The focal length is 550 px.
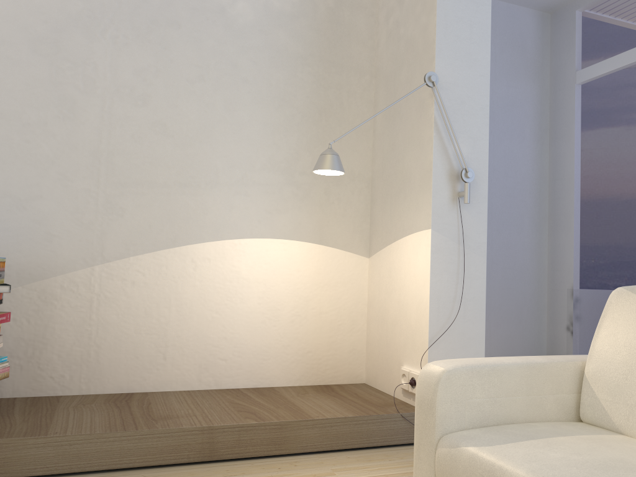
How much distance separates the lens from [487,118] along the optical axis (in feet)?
9.81

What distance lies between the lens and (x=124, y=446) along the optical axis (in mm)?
2262

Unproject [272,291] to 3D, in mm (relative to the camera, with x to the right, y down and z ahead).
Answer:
(-266, 313, 3251)

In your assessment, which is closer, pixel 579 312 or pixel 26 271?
pixel 26 271

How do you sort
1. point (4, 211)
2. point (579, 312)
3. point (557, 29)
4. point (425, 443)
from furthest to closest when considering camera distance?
point (557, 29)
point (579, 312)
point (4, 211)
point (425, 443)

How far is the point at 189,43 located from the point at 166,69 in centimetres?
21

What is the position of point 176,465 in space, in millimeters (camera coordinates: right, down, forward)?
(-602, 967, 2347)

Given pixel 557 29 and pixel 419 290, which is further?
pixel 557 29

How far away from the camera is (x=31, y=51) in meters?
2.85

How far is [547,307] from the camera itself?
5480 millimetres

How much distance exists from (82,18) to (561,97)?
4460 millimetres

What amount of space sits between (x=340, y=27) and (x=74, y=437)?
273 cm

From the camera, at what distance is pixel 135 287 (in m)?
2.98

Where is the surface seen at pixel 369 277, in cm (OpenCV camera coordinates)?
(32, 25, 346)

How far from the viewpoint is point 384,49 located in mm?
3450

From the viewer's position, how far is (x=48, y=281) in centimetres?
283

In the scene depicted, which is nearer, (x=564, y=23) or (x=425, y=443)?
(x=425, y=443)

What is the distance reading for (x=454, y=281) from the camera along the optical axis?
2.87 metres

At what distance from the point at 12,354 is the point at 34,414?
444 millimetres

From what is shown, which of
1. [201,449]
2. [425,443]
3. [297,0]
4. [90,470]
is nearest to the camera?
[425,443]

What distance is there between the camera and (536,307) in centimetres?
544

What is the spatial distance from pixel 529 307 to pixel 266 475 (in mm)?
3893

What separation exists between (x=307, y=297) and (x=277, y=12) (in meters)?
1.74
